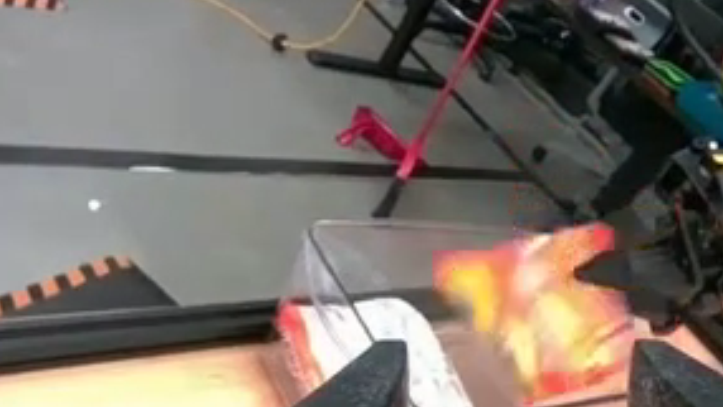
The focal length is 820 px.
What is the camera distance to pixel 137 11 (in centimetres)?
261.5

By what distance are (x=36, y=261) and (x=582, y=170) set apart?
2.191 m

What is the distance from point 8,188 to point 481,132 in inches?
72.84

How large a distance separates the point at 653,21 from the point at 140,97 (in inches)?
54.89

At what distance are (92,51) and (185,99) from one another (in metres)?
0.275

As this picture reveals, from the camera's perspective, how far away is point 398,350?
0.336 feet

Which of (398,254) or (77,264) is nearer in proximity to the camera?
(398,254)

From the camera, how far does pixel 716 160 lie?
54.0 centimetres

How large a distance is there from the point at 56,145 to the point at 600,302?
1.656 meters

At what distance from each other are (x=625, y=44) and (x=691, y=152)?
1.675 m

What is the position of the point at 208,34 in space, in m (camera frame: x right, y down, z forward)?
(-0.488, -0.548, 2.731)

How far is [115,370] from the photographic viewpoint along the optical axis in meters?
0.459

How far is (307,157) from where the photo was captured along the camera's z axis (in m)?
2.409

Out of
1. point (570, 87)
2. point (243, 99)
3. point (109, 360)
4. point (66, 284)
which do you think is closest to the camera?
point (109, 360)

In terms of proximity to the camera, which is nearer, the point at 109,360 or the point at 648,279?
the point at 109,360

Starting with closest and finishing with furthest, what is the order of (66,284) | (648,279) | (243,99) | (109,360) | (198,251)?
(109,360) → (648,279) → (66,284) → (198,251) → (243,99)

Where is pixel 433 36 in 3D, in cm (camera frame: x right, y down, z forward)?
(32.1, -72.5, 357.6)

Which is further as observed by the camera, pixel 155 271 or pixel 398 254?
pixel 155 271

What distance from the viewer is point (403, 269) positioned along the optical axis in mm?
552

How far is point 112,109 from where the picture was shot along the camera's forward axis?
7.060ft

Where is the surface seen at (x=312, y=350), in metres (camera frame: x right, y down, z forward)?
(-0.028, 0.086, 0.481)

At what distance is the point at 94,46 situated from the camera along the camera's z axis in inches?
92.00

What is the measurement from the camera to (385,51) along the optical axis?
3.081m
